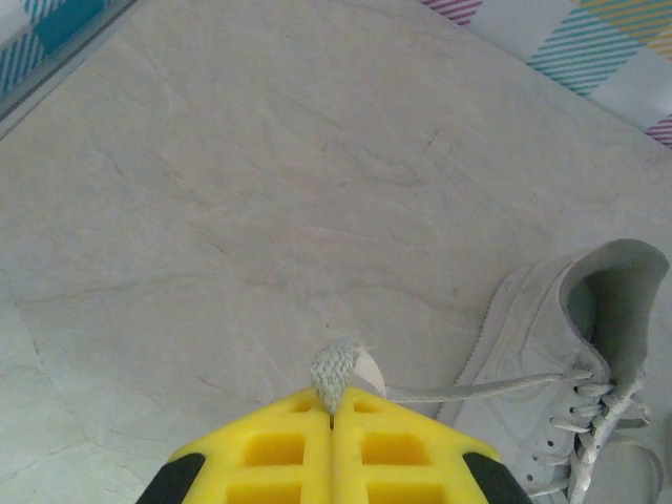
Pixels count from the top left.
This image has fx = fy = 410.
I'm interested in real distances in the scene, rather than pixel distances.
> how far is it point 243,211 to point 237,77
about 14.3 cm
> From the camera's point of view, is point 106,251 more than 16 cm away? Answer yes or no.
yes
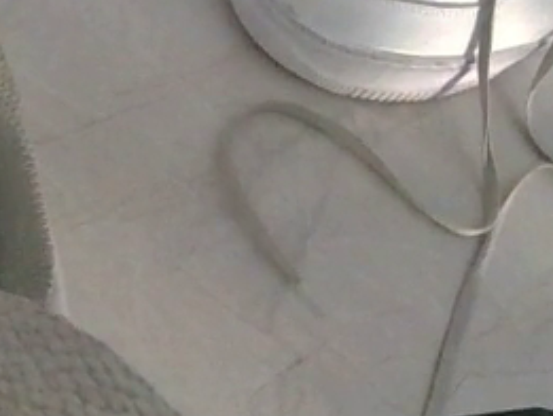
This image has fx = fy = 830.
> how far is it point 513,185 to point 259,54
about 14.0 cm
> From the camera's point of view, is point 259,54 more than 14 cm away? Answer yes or no.
yes
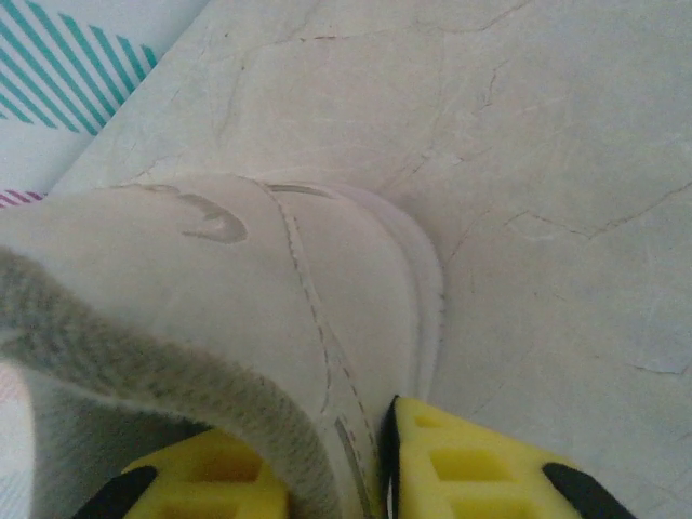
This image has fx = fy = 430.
> how far is it point 394,433 to point 75,167
about 29.0 cm
> From the camera's point of view, is point 394,433 more than 10 cm away? Answer yes or no.
no
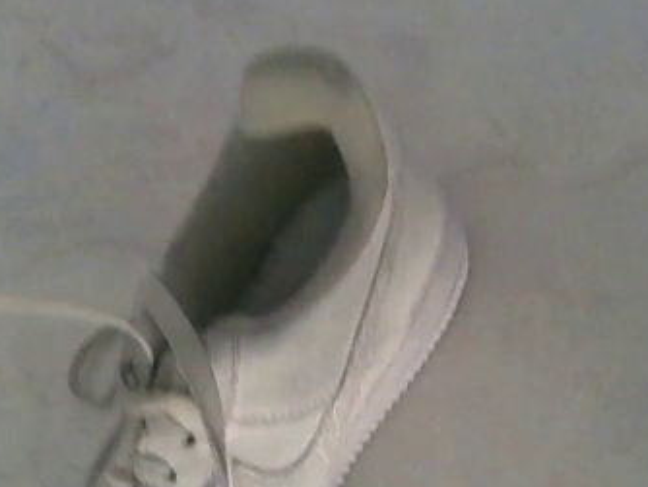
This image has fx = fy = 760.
> how far is it point 639,134 to point 633,292
about 6.8 cm
> From the camera's point of view, is point 643,474 more than 10 cm away? Answer yes or no.
yes
